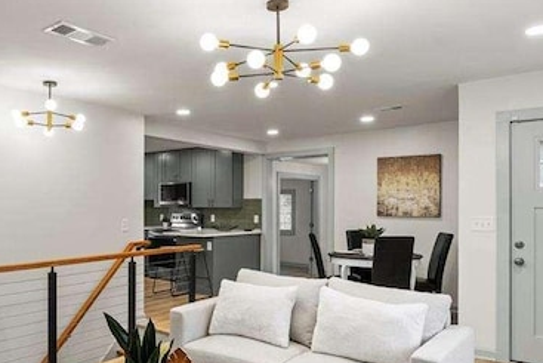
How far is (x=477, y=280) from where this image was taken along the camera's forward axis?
4495 millimetres

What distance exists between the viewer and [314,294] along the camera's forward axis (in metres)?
3.26

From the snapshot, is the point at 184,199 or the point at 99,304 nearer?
the point at 99,304

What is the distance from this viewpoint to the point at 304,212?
1039 cm

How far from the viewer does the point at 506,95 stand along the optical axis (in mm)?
4459

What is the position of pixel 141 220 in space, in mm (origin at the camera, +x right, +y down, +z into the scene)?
(-1552, 459, 5583)

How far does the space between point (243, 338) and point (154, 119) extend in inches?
143

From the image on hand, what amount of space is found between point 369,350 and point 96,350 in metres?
3.49

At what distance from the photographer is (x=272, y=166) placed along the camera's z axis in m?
8.38

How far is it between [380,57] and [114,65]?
2.01 meters

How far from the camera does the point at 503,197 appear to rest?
443cm

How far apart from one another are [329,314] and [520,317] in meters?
2.24

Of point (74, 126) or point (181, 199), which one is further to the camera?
point (181, 199)

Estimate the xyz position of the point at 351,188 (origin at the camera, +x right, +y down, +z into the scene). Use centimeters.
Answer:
(114, 12, 736)

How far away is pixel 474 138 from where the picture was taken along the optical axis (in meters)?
4.58

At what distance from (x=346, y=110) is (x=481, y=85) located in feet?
4.96

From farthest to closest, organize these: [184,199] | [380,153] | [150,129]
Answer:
1. [184,199]
2. [380,153]
3. [150,129]

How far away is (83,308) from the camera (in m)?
4.65

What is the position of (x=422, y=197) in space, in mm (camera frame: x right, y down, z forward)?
(1960, 234, 6755)

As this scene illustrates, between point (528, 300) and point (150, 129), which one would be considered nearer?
point (528, 300)

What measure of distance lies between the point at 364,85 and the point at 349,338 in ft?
8.40

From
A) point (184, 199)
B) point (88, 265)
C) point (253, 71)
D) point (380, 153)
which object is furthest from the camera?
point (184, 199)

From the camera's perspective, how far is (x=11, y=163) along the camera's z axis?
14.1ft
